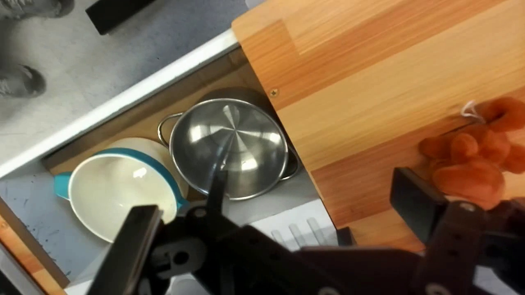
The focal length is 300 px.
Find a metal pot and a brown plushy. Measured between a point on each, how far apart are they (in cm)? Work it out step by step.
Metal pot: pixel (228, 137), depth ≈ 32.9 cm
Brown plushy: pixel (473, 152), depth ≈ 20.0 cm
Gap across the image ≈ 17.7 cm
Depth gap = 32.9 - 20.0 = 12.9 cm
Total distance = sqrt(gap across the image^2 + depth gap^2) = sqrt(17.7^2 + 12.9^2) = 21.9 cm
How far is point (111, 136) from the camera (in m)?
0.374
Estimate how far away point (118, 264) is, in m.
0.084
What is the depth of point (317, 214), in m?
0.274
